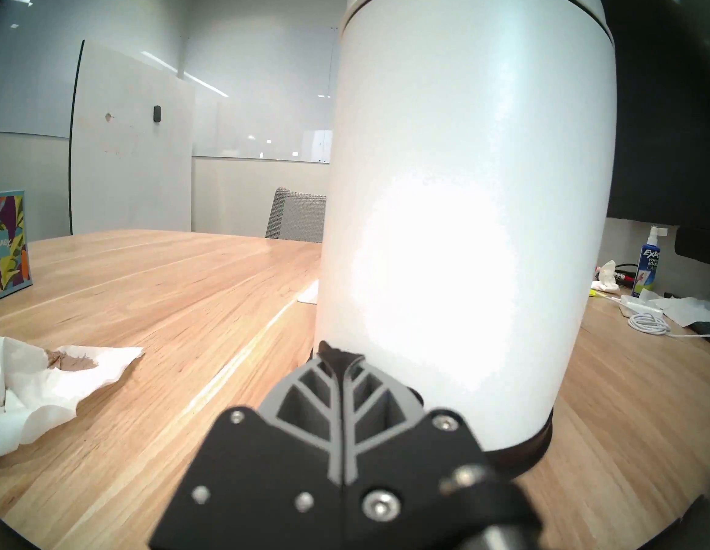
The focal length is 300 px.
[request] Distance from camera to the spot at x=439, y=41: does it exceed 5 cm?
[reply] Yes.
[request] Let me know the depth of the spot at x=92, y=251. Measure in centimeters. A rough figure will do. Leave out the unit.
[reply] 54
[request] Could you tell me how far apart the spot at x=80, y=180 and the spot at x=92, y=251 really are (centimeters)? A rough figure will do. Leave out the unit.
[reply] 159
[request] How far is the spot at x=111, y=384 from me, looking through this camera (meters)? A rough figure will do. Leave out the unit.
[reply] 0.17
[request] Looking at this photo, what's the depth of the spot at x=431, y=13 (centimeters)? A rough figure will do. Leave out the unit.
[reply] 11
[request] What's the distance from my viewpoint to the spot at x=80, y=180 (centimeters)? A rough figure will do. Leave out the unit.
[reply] 151
